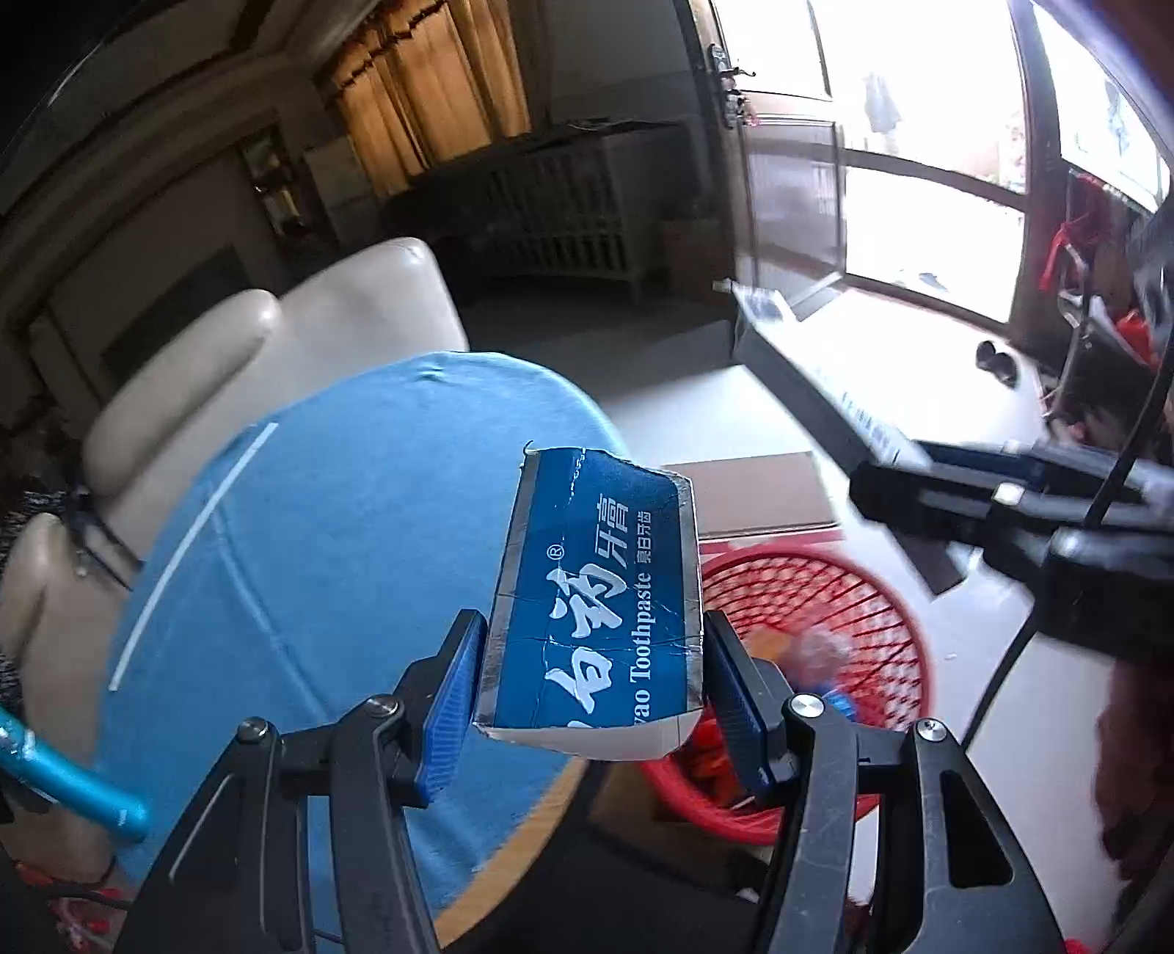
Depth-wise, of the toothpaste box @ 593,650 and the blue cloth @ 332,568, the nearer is the toothpaste box.
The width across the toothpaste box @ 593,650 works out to 5.3 centimetres.
